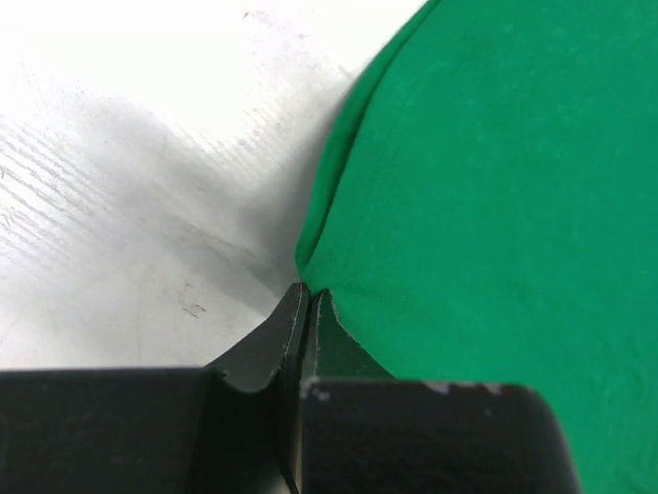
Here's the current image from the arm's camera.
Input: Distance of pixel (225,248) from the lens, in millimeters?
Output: Pixel (225,248) sits about 178 millimeters away.
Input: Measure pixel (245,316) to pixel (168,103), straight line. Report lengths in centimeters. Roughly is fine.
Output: roughly 10 centimeters
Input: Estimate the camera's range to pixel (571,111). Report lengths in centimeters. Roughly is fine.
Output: Roughly 23 centimeters.
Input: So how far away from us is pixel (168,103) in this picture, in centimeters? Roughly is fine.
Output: That's 15 centimeters.
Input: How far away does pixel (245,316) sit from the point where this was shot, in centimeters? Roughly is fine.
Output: Estimated at 19 centimeters.
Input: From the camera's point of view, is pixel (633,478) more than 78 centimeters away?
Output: nope
